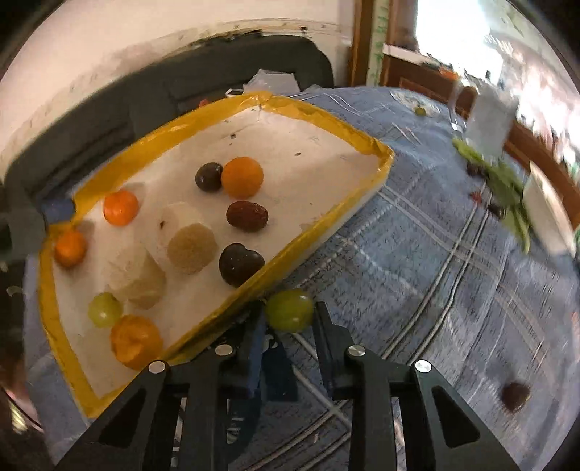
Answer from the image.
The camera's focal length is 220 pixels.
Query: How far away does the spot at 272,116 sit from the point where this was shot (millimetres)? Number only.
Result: 231
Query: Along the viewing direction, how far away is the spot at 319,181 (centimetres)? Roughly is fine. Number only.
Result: 19
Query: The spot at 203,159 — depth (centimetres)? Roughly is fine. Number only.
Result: 21
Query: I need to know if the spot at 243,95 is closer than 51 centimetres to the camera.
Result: Yes.
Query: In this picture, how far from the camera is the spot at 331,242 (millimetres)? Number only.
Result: 155
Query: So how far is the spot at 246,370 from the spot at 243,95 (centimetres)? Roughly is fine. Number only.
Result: 27
